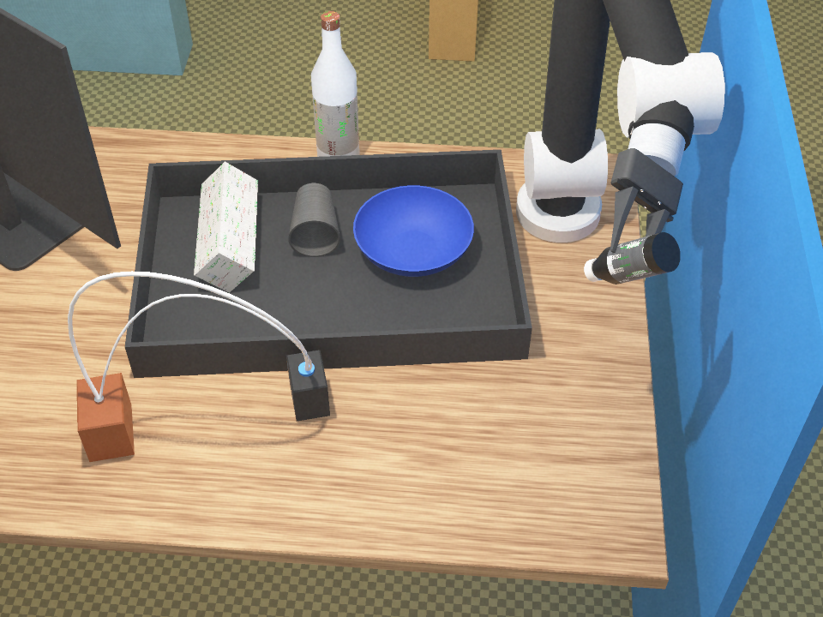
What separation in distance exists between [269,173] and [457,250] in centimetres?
35.6

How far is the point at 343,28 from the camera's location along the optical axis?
3472 millimetres

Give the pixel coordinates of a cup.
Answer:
(314, 234)

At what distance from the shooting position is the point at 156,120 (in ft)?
10.448

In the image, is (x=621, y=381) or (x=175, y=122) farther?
(x=175, y=122)

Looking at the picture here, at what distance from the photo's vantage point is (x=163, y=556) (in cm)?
229.3

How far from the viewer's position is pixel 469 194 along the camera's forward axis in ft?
6.453

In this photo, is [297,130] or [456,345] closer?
[456,345]

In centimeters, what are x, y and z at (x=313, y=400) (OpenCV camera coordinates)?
(-14.1, 13.3, 162.3)

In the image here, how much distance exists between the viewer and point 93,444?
1.575 meters

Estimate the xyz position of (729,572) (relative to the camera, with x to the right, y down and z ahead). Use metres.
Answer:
(0.416, 0.344, 1.471)

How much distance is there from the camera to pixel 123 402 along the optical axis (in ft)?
5.177

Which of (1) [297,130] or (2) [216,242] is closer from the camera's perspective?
(2) [216,242]

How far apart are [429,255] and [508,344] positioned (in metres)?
0.246

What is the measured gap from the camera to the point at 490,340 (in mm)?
1691

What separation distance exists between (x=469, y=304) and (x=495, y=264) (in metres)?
0.099

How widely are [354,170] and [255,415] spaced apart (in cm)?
50.1

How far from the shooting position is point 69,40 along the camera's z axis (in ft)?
10.652
